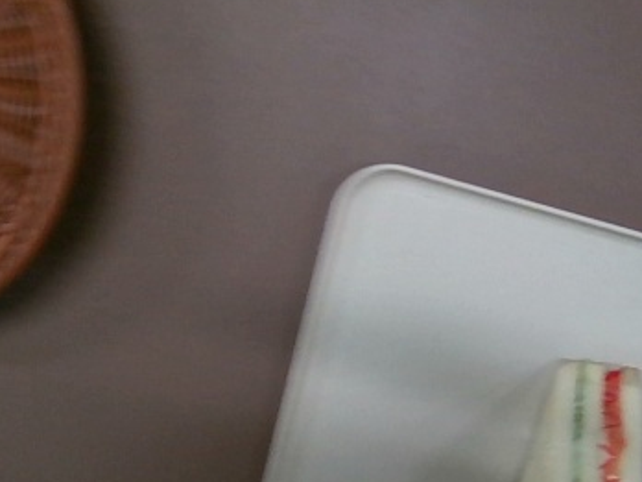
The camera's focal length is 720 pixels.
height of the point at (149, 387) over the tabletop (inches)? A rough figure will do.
0
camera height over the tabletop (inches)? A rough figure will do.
17
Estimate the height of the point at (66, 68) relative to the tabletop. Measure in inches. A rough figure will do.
2
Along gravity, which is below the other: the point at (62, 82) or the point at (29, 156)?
point at (29, 156)
